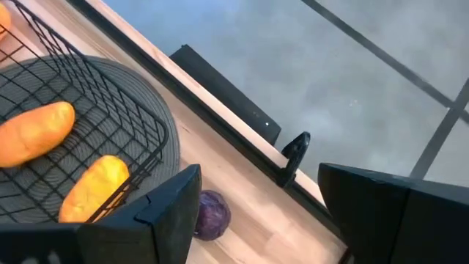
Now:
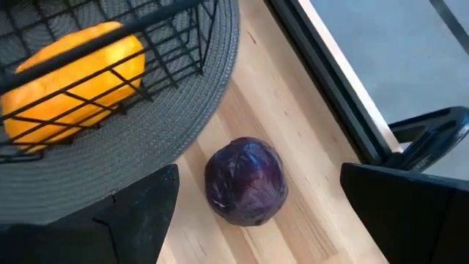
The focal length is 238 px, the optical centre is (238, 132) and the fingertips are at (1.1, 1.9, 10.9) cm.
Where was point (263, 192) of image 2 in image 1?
[214, 217]
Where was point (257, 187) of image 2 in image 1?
[209, 216]
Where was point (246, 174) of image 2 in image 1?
[202, 212]
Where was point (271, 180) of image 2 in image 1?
[216, 209]
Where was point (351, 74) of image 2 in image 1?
[246, 129]
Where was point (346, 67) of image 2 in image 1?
[242, 128]
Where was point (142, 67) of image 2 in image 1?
[130, 175]
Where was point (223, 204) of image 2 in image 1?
[197, 232]
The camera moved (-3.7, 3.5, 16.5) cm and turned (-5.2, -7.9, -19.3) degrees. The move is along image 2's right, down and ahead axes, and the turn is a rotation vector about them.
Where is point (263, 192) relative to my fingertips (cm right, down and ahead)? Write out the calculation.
In image 1: (214, 217)
Lens distortion: small
Corrected for the turn = (214, 217) rotated by (5.2, 7.9, 19.3) degrees = (224, 186)
Shift in x = 224 - 263 = -39 px
Pixels from centre = 224 - 238 = -14 px
Depth = (focal length · move right - pixels from centre · move ahead) / shift = (238 · (-3.7) - (-14) · 16.5) / (-39) = (-880.6 - (-231)) / (-39) = -649.6 / (-39) = 16.7 cm
Right of the camera = (x - centre x) · depth / focal length = (263 - 238) · 16.7 / 238 = 1.8 cm
Down from the camera = (y - centre y) · depth / focal length = (192 - 132) · 16.7 / 238 = 4.2 cm
Offset = (right, down, depth) - fingertips = (1.8, 4.2, 16.7) - (1.1, 1.9, 10.9) = (0.7, 2.3, 5.8) cm
If I closed now, would that point be between the fingertips? no
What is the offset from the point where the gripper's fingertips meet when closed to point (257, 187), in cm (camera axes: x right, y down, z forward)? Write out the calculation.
In image 1: (209, 216)
Lens distortion: small
Corrected for the turn = (209, 216) rotated by (5.2, 7.9, 19.3) degrees = (220, 184)
Shift in x = 220 - 257 = -37 px
Pixels from centre = 220 - 238 = -18 px
Depth = (focal length · move right - pixels from centre · move ahead) / shift = (238 · (-3.7) - (-18) · 16.5) / (-37) = (-880.6 - (-297)) / (-37) = -583.6 / (-37) = 15.8 cm
Right of the camera = (x - centre x) · depth / focal length = (257 - 238) · 15.8 / 238 = 1.3 cm
Down from the camera = (y - centre y) · depth / focal length = (187 - 132) · 15.8 / 238 = 3.7 cm
Offset = (right, down, depth) - fingertips = (1.3, 3.7, 15.8) - (1.1, 1.9, 10.9) = (0.2, 1.8, 4.9) cm
If I closed now, would that point be between the fingertips? no
